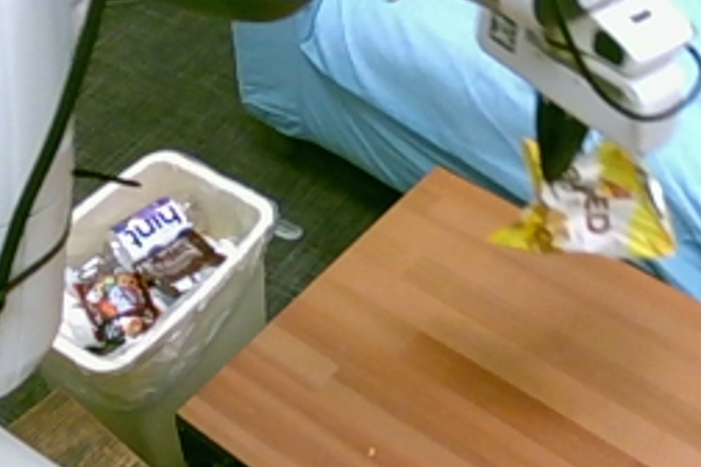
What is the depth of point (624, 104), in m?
0.839
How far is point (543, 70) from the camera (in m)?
0.905
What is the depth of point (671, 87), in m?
0.822
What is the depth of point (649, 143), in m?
0.839
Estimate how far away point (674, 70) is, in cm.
82.1
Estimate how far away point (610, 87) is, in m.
0.848
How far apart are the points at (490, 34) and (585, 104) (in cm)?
11.8
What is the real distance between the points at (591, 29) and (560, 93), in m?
0.096
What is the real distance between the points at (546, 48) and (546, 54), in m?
0.005
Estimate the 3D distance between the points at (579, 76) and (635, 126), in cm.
6.6
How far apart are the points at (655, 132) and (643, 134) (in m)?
0.011
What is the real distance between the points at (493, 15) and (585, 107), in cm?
12.0
